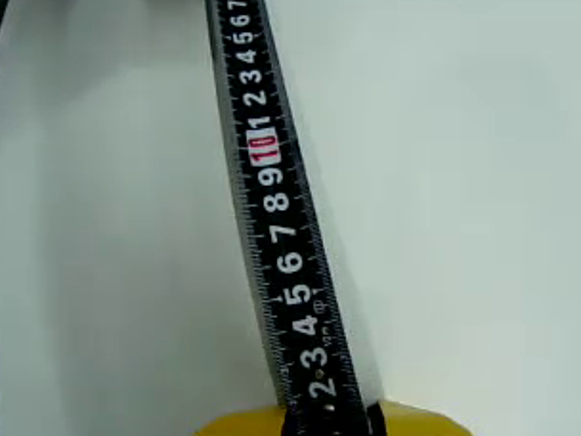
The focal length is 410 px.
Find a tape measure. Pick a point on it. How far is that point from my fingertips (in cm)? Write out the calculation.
Where the fingertips would meet: pixel (335, 400), depth: about 12.5 cm
Tape measure: pixel (283, 245), depth: about 12.2 cm
Ahead = object depth - fingertip depth = 12.2 - 12.5 = -0.3 cm
Right of the fingertips: about -1.6 cm
Down from the fingertips: about -5.3 cm
Distance = sqrt(ahead^2 + right^2 + down^2) = sqrt((-0.3)^2 + (-1.6)^2 + (-5.3)^2) = 5.5 cm
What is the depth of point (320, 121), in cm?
15.0
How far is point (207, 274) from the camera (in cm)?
13.9
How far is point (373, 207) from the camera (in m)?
0.142
